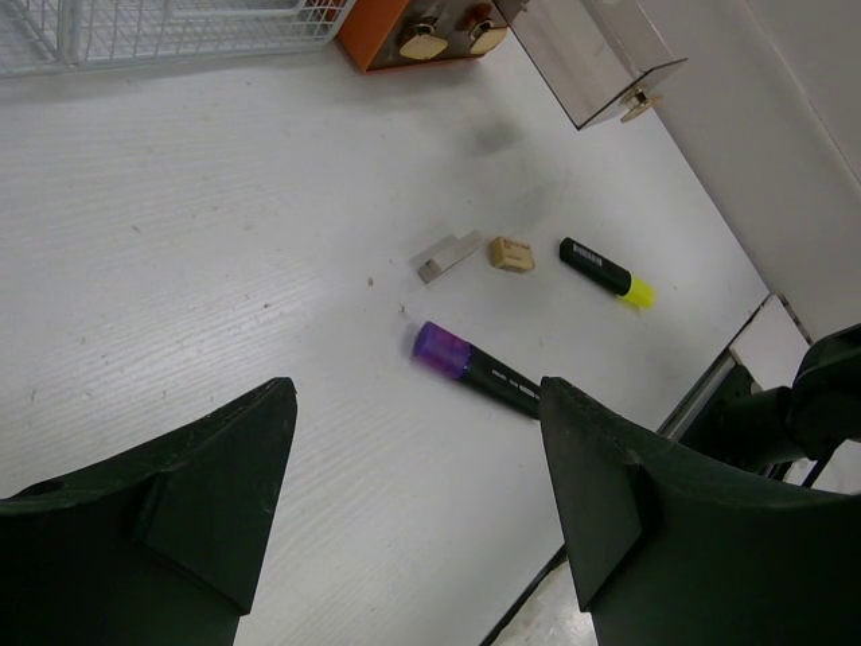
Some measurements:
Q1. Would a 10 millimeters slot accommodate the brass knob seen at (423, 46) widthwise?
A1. No.

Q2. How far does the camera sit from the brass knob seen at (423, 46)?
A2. 397 millimeters.

